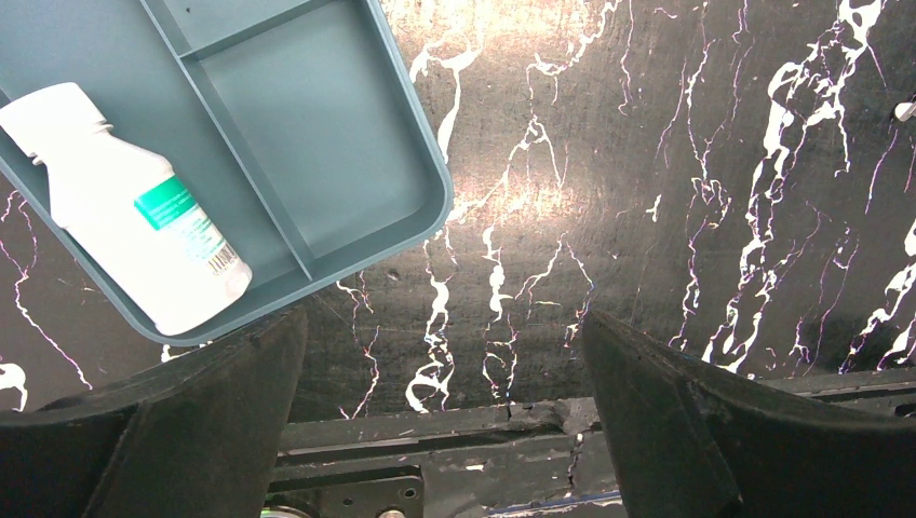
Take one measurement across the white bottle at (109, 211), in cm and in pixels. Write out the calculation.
Physical size: about 4.5 cm
Edge pixels: (78, 242), (165, 159)
Size in the image = sqrt((165 - 78)^2 + (242 - 159)^2) = 120 px
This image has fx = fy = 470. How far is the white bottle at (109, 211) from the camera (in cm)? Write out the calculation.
Depth = focal length * physical size / size in the image = 470 * 4.5 / 120 = 17.6 cm
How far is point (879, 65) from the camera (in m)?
0.267
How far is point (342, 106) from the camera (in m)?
0.214
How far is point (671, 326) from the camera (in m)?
0.307
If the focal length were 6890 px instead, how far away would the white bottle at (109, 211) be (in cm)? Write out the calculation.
Depth = focal length * physical size / size in the image = 6890 * 4.5 / 120 = 258.4 cm
